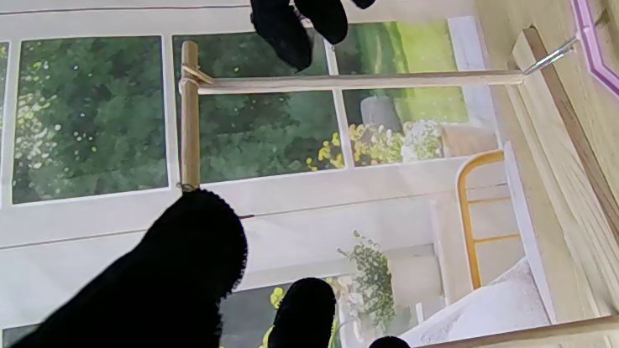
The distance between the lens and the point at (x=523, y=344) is 14.3 in.
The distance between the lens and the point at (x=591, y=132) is 13.7 in.
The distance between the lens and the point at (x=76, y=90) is 24.1 in.
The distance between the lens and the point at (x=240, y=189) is 23.9 in.
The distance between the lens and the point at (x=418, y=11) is 27.1 in.
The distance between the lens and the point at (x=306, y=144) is 24.6 in.
